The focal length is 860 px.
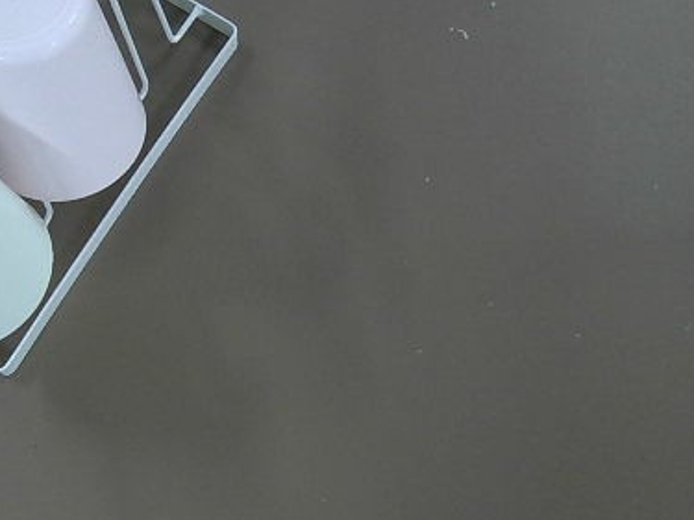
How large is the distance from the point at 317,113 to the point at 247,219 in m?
0.073

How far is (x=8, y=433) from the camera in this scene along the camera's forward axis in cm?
42.0

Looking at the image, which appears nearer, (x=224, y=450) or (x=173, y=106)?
(x=224, y=450)

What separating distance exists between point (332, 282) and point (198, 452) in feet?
0.372

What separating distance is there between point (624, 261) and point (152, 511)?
28.1 cm

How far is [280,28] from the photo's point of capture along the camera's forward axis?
0.499 m

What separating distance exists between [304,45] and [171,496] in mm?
261

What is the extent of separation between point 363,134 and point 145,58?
131 millimetres

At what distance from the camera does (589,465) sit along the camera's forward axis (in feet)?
1.462

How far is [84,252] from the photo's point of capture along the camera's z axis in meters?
0.448

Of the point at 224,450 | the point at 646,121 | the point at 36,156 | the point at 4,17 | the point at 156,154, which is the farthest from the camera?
the point at 646,121

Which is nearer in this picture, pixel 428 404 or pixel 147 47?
pixel 428 404

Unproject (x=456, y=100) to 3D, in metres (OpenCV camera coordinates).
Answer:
(0.060, -0.089, 0.497)

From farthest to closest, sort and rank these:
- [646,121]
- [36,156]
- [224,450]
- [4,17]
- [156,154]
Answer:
[646,121] > [156,154] > [224,450] > [36,156] > [4,17]

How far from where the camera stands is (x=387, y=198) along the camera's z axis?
47.6 centimetres

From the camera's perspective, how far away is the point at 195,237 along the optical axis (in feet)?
1.507

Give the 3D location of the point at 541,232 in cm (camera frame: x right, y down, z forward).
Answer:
(10.4, -1.5, 47.9)

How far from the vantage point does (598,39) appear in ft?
1.694

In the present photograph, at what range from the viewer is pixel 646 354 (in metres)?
0.465

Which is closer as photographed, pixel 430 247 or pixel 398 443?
pixel 398 443

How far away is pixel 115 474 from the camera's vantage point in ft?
1.377

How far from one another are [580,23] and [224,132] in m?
0.214

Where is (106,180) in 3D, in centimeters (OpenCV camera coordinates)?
(-10.5, -3.5, 37.0)
